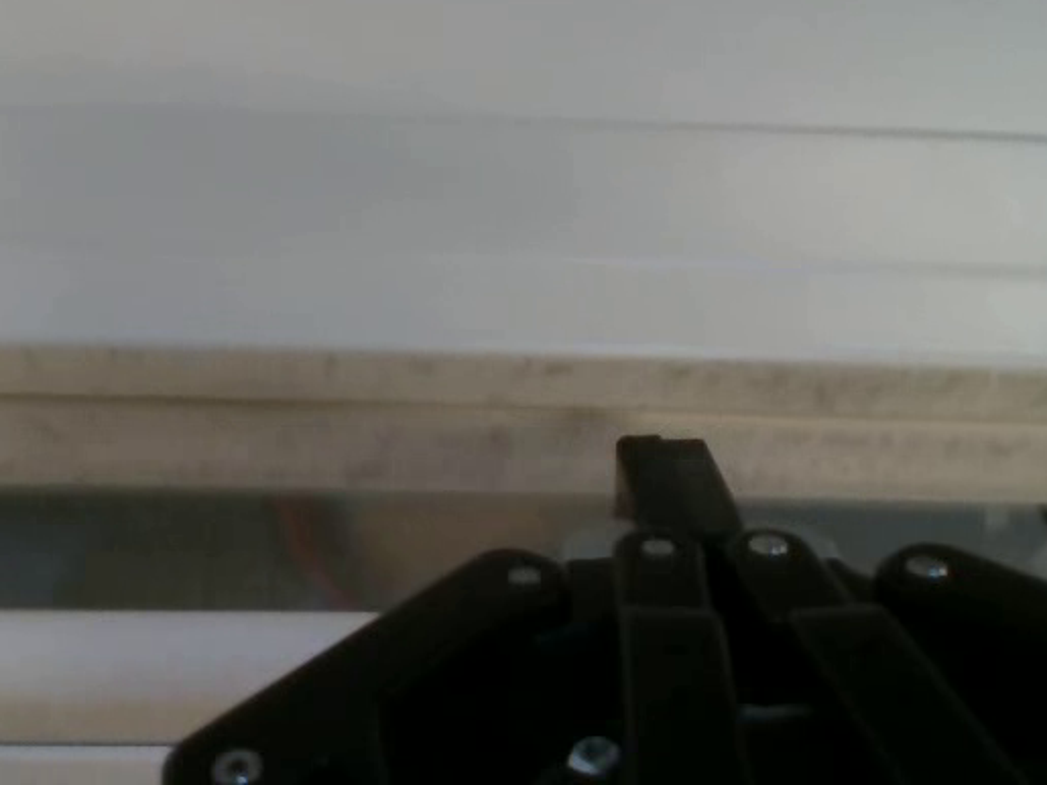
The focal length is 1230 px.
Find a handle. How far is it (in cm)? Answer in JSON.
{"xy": [17, 663], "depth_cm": 19.7}
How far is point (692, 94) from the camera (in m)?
0.26
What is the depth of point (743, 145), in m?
0.25
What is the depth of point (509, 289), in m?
0.23
